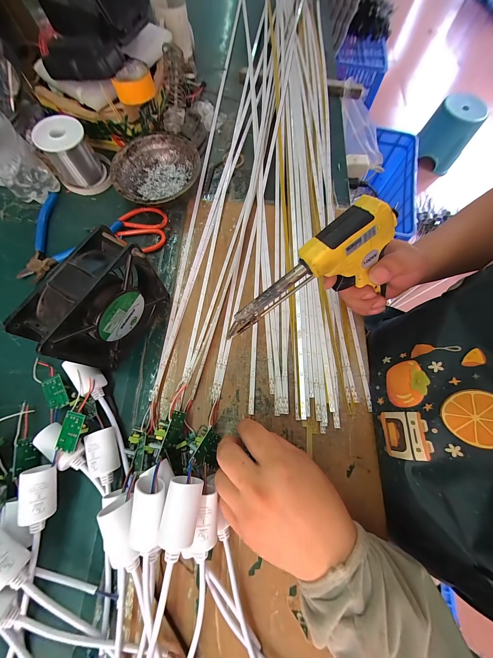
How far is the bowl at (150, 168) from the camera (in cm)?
35.7
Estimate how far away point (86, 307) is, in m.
0.227
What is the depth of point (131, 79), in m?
0.326
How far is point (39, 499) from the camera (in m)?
0.213
